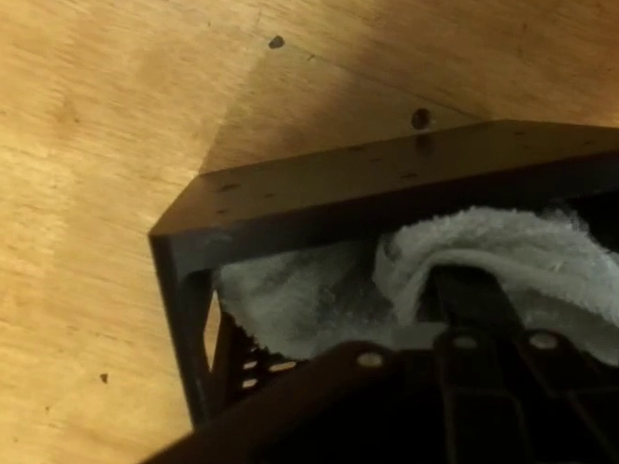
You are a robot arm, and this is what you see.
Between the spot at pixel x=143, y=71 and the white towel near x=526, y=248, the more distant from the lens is the spot at pixel x=143, y=71.
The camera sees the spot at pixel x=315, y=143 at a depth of 29 cm.
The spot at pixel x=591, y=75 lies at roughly 30 cm from the camera.
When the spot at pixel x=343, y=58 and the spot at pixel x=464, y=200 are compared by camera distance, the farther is the spot at pixel x=343, y=58.
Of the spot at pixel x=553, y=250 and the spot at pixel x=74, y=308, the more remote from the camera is the spot at pixel x=74, y=308.
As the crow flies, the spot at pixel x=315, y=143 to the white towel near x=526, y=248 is 15 cm.
